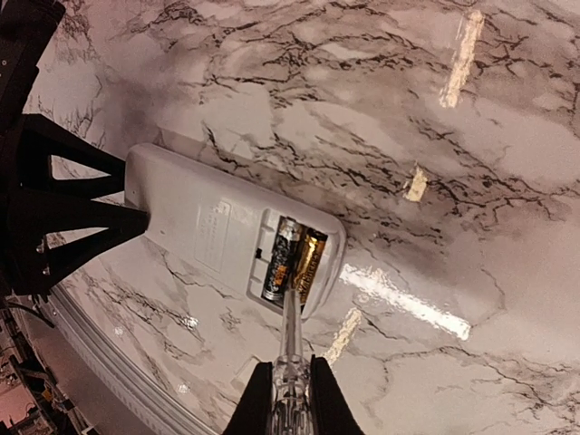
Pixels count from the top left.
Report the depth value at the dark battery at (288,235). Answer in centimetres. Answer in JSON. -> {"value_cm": 13.0}
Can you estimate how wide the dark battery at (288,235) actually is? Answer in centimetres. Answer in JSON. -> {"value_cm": 1.1}
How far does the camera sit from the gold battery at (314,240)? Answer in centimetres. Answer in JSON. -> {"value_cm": 12.7}
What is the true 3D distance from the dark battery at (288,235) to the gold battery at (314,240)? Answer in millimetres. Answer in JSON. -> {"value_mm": 11}
